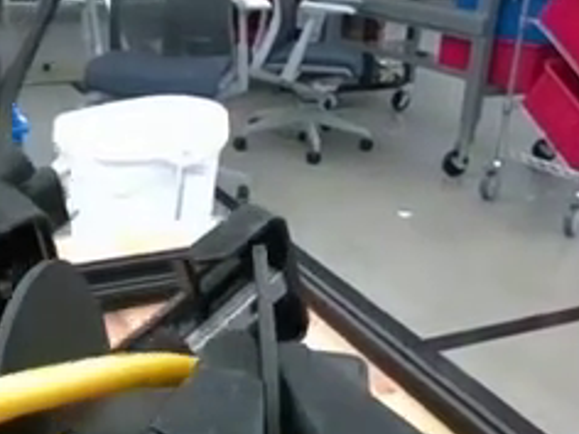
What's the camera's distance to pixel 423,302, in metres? Its depth is about 2.473 m.
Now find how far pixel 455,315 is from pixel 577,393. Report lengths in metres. I get 0.439 m.
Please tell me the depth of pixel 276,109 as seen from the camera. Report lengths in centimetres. Maybe 416.2 cm.
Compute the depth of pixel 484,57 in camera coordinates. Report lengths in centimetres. I'd say 348.8 cm.
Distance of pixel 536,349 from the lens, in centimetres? Looks like 227.7 cm.
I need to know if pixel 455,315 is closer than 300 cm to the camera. Yes.
